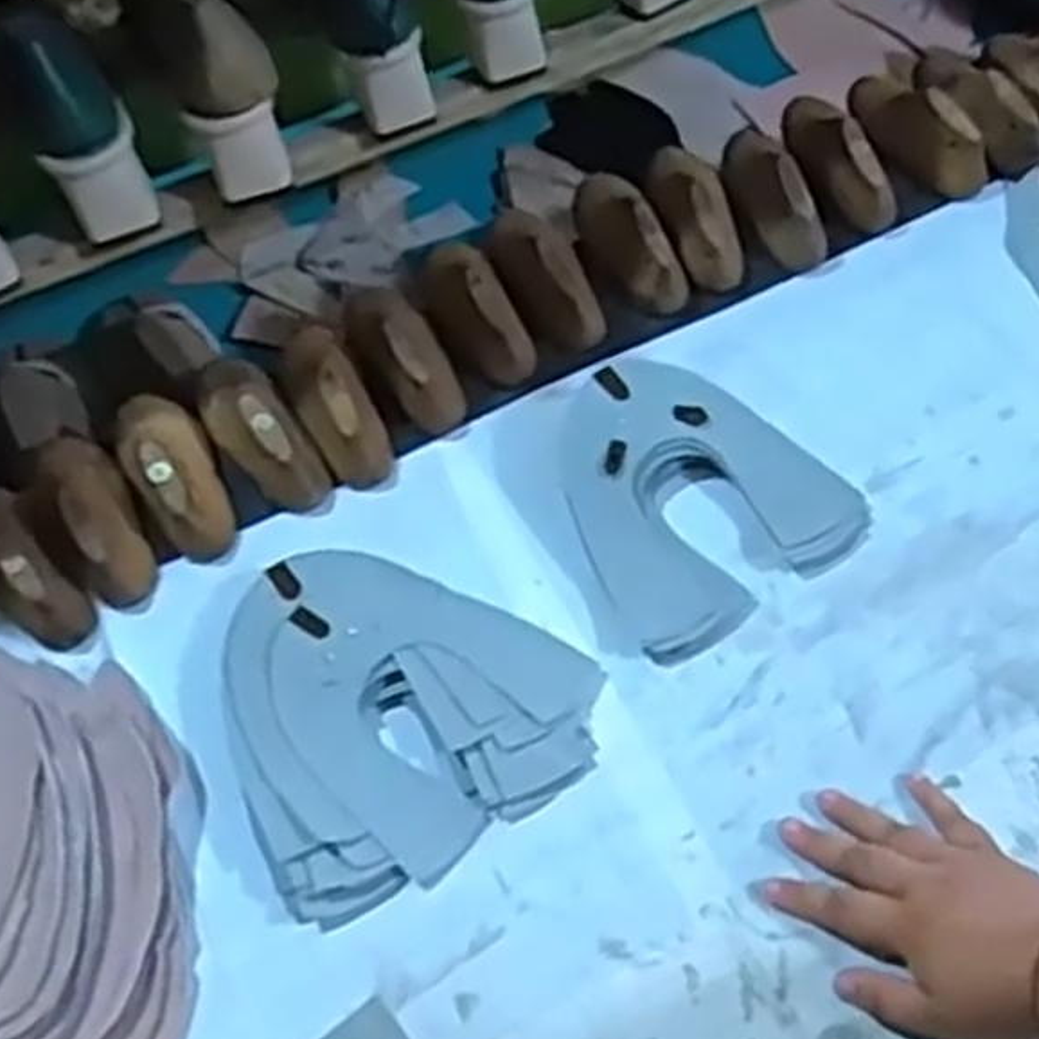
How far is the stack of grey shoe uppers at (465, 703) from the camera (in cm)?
78.1
